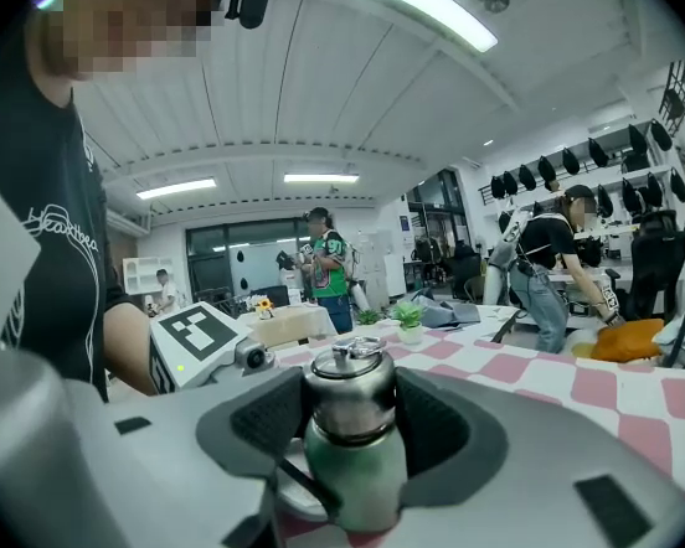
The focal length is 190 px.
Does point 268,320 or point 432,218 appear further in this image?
point 432,218

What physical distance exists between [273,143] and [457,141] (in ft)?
9.11

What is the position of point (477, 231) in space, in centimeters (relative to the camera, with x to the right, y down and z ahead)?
(388.5, -126.3, 465.2)

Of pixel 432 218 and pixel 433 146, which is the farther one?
pixel 432 218

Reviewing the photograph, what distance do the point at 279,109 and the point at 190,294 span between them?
392.6 centimetres

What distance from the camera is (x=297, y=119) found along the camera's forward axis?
71.19 inches

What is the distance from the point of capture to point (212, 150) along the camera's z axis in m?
1.88

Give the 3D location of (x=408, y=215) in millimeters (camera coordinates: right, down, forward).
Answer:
(1877, -1685, 5027)

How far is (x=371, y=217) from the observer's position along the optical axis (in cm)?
475.1

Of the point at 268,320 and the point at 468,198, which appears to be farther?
the point at 468,198

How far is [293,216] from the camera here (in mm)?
4282

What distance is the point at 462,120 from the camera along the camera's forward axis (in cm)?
189.4

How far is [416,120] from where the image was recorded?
78.17 inches

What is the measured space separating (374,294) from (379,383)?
13.839 feet

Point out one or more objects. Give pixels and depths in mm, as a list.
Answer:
- cylindrical brushed-steel lid (353, 391): 76 mm

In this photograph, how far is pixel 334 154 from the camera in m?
2.46

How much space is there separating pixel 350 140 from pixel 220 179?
2.16 metres

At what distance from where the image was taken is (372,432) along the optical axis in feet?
0.26
